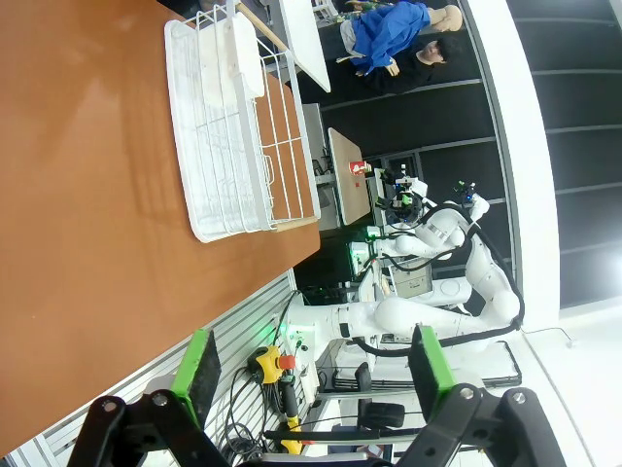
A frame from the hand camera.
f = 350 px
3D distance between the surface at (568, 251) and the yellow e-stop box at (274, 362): 184.7 in
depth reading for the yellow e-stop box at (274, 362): 33.2 in
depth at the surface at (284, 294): 44.5 in
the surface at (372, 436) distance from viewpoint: 27.9 in
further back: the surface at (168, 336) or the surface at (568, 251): the surface at (568, 251)
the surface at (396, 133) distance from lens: 185.5 in
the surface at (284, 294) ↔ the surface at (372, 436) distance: 21.6 in
